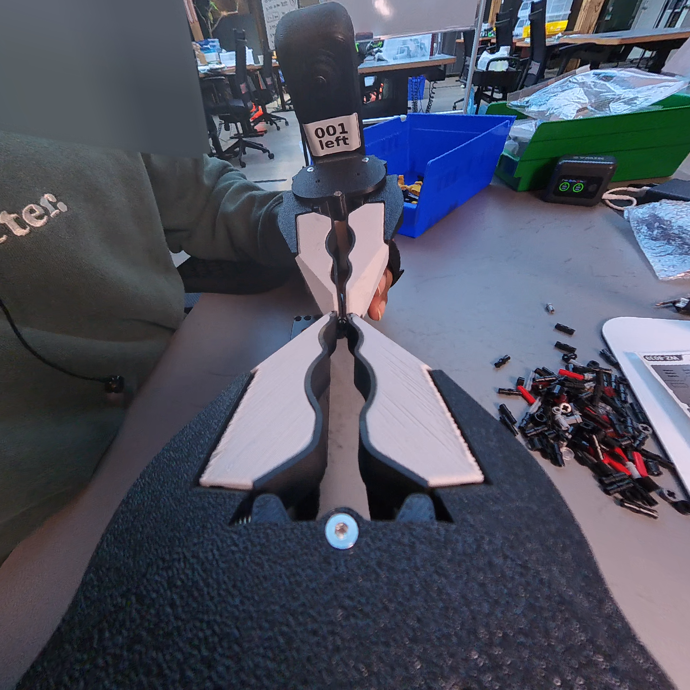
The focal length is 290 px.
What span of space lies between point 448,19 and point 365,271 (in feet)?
8.468

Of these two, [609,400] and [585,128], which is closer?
[609,400]

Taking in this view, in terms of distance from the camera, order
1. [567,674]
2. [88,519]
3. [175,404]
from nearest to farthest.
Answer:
[567,674] < [88,519] < [175,404]

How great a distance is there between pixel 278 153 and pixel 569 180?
4131mm

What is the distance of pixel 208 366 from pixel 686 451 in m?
0.376

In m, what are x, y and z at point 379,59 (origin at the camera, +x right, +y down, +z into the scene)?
(0.293, -2.414, 2.445)

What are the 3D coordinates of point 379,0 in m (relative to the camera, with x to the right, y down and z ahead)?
(0.204, -2.029, 1.707)

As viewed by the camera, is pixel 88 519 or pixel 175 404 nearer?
pixel 88 519

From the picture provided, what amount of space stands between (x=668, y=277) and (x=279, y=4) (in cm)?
253.6

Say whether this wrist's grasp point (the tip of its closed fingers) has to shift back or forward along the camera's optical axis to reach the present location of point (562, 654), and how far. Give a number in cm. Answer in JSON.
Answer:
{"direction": "back", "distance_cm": 11.3}

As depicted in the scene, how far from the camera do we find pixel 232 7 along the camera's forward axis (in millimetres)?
4142

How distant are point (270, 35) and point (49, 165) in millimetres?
2407

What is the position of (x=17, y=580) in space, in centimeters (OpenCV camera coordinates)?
(-19.8, 14.3, 17.5)

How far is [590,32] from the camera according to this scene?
3.656m

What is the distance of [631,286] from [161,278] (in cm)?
50.5

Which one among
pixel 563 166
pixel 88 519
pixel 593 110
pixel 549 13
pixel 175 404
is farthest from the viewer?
pixel 549 13

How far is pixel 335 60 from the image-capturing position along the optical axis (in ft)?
0.544

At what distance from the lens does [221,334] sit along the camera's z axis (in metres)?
0.319

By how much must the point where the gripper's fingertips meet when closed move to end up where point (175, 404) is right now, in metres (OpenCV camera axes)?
(-0.151, 0.067, 0.106)

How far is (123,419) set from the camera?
0.252 m

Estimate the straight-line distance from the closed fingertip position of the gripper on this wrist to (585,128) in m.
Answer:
0.563

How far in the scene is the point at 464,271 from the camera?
0.362 m

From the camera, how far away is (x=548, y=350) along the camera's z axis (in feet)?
0.864

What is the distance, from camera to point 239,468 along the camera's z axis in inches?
2.60

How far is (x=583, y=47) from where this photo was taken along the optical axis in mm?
2302

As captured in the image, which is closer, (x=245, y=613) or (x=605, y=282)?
(x=245, y=613)

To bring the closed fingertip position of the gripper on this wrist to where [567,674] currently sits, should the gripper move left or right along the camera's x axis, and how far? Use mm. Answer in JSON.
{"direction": "right", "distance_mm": 29}
